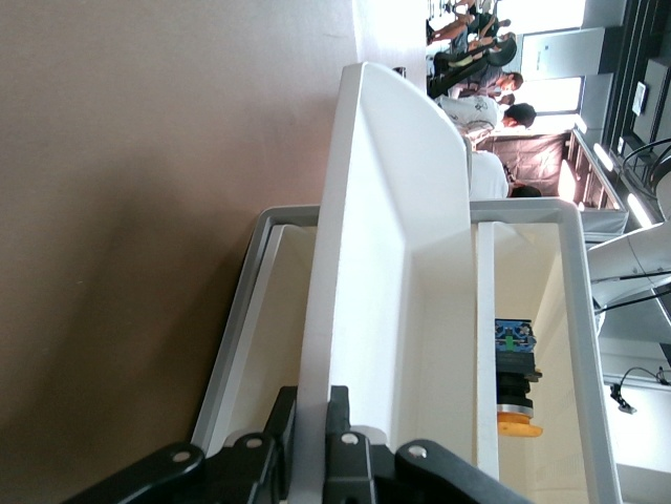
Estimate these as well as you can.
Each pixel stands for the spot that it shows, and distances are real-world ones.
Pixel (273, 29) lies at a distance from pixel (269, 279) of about 257 mm.
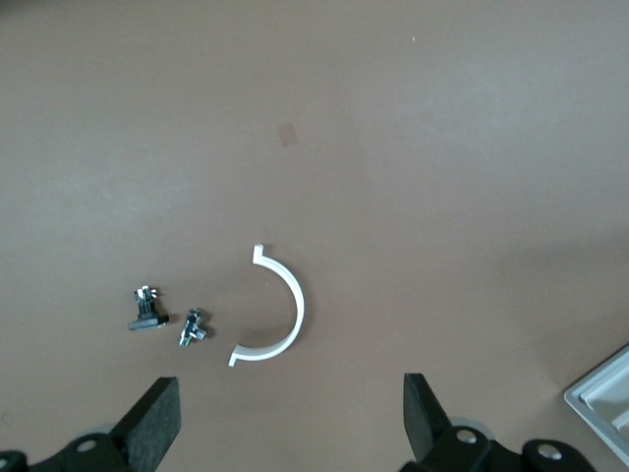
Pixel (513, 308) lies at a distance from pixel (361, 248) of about 237 mm.
